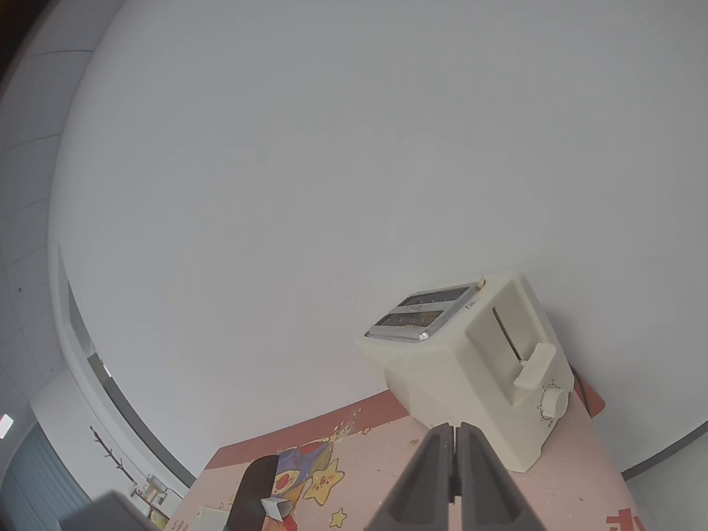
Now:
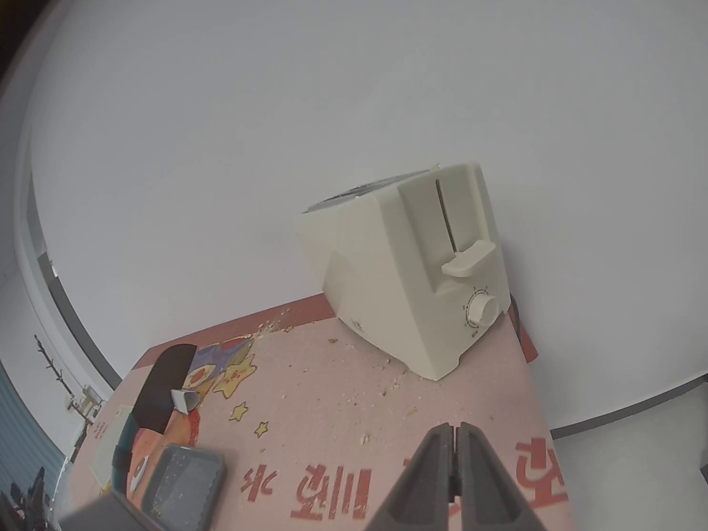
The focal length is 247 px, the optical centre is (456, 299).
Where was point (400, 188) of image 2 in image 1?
[468, 332]
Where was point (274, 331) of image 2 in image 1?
[352, 433]
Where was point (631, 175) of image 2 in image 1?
[652, 210]
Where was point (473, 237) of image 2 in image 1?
[533, 341]
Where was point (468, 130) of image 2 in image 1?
[493, 219]
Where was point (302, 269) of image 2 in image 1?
[366, 371]
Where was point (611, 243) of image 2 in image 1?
[650, 279]
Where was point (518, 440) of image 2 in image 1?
[607, 515]
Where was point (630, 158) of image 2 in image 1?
[647, 195]
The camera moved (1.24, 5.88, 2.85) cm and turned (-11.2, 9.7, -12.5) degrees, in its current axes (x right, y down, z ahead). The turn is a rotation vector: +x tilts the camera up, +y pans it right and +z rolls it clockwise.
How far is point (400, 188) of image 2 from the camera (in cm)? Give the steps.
In image 1: (468, 332)
Lens distortion: small
Corrected for the turn = (468, 332) rotated by (11.2, -9.7, 12.5) degrees = (424, 281)
Disparity in y = 281 - 188 = 93 px
Pixels from centre = 281 - 299 = -18 px
Depth = (focal length * move down - pixels from centre * move ahead) / disparity = (247 * 5.88 - (-18) * 2.85) / 93 = (1452.36 - (-51.3)) / 93 = 1503.66 / 93 = 16.2 cm
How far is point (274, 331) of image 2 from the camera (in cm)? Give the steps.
In image 1: (352, 433)
Lens distortion: too large to triangulate
Depth ~ 36.4 cm
